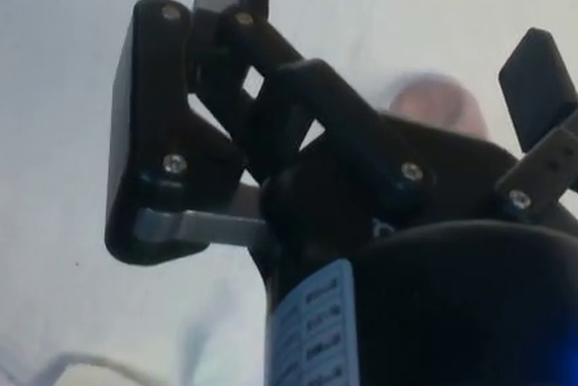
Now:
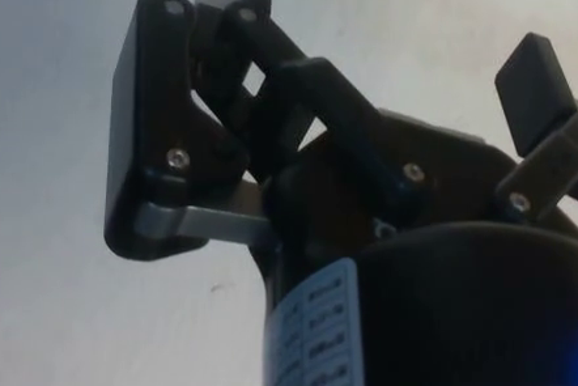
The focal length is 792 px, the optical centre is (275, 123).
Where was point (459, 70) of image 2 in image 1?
out of view
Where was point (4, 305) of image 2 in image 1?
[86, 146]
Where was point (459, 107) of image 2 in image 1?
out of view
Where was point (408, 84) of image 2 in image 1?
out of view
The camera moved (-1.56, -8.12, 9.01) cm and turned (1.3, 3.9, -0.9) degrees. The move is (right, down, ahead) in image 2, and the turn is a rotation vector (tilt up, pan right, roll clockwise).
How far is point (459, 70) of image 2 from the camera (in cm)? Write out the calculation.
Same point in image 1: out of view, so can't triangulate
Estimated depth ≈ 37.6 cm
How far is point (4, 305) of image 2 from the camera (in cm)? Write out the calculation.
Same point in image 1: (86, 146)
Lens distortion: small
With the camera's turn undone = (86, 146) rotated by (-1.3, -3.9, 0.9) degrees = (27, 161)
Parallax in y = 161 − 305 = -144 px
Pixels from centre = 161 − 123 = 38 px
Depth = (focal length × move down − pixels from centre × move ahead) ÷ parallax = (792 × (-8.12) − 38 × 9.01) ÷ (-144) = (-6431.04 − 342.38) ÷ (-144) = -6773.42 ÷ (-144) = 47.0 cm
